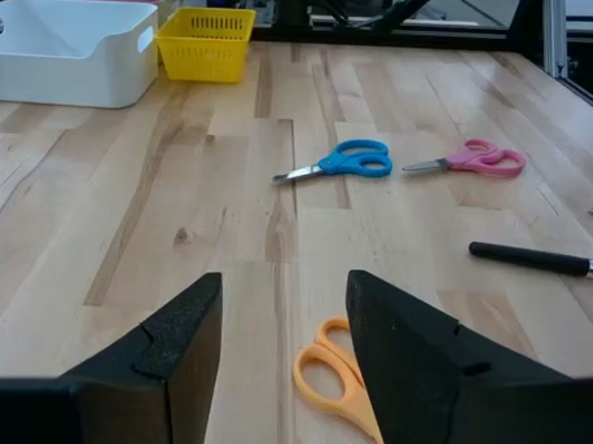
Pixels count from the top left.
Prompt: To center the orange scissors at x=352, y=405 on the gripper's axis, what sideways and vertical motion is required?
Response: right 3.9 cm and down 9.7 cm

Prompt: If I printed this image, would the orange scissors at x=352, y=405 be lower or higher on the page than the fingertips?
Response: lower

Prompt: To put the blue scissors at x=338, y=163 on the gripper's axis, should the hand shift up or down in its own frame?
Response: down

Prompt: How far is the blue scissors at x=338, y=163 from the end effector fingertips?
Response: 28.4 cm

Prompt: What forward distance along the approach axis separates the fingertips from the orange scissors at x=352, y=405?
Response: 5.9 cm

